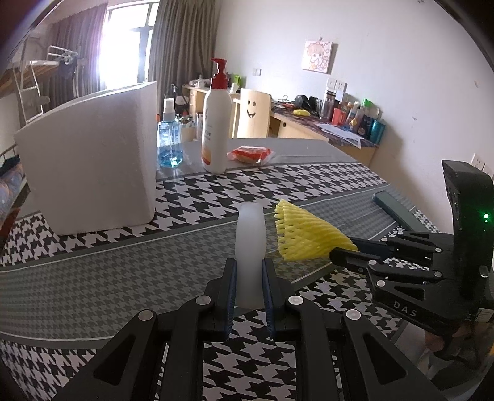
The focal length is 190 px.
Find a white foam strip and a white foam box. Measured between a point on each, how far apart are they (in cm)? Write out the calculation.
White foam strip: at (251, 243), depth ~ 12.3 cm
White foam box: at (92, 160), depth ~ 13.4 cm
Difference across the image ~ 17.1 cm
Depth difference = 13.4 - 12.3 = 1.1 cm
Straight-line distance = sqrt(difference across the image**2 + depth difference**2) = sqrt(17.1**2 + 1.1**2) = 17.1 cm
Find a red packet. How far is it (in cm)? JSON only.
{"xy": [250, 153], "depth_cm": 36.0}
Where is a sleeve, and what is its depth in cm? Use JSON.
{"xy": [303, 237], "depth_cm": 16.8}
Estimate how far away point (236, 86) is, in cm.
155.2
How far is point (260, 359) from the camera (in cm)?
12.2
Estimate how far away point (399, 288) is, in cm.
9.5
